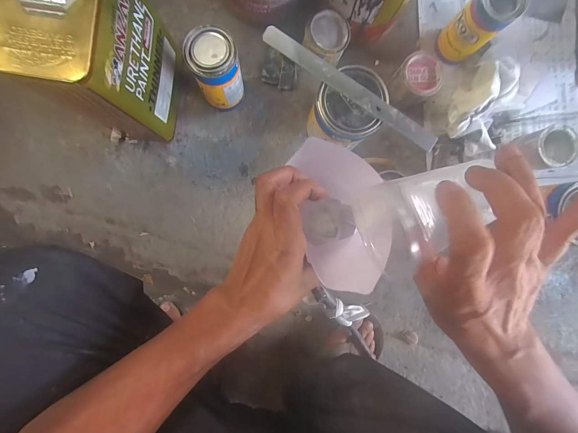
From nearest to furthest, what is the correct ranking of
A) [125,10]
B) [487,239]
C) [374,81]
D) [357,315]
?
[487,239], [125,10], [374,81], [357,315]

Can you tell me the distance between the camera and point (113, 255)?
22.06 inches

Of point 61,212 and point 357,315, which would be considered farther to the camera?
point 61,212

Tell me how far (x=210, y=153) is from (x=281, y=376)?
0.468 metres

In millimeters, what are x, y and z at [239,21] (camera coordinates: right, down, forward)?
(-91, -358, 520)

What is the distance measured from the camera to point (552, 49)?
570 millimetres

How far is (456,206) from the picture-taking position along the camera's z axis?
0.566ft

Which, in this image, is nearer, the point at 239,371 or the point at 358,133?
the point at 358,133

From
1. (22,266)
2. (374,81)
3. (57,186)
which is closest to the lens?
(22,266)

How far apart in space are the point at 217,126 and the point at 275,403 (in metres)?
0.559

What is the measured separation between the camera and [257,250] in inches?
9.62

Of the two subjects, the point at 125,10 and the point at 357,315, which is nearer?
the point at 125,10

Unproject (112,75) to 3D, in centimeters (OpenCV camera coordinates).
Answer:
(-19.6, -15.7, 31.5)

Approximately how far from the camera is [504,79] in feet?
1.697

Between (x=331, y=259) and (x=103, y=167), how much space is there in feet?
1.576

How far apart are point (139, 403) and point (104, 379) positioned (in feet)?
0.111

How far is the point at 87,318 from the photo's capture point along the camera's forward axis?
0.802 ft

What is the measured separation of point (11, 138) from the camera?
51.2cm

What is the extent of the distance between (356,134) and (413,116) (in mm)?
221

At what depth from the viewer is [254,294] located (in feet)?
0.821

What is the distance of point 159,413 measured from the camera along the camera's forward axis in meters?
0.232

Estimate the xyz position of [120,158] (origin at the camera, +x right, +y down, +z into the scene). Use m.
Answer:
(-0.312, -0.108, 0.525)

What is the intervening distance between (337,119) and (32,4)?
0.350 meters
